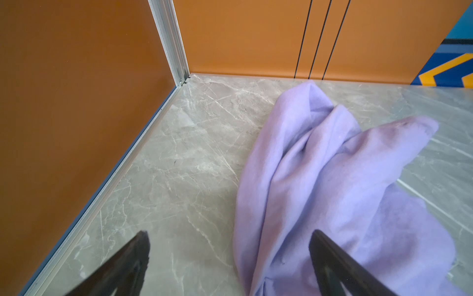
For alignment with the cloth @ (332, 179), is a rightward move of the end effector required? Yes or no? yes
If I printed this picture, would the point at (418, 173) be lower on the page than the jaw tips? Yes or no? no
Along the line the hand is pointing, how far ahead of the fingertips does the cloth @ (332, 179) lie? approx. 74 millimetres
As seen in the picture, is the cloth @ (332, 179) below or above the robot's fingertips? above
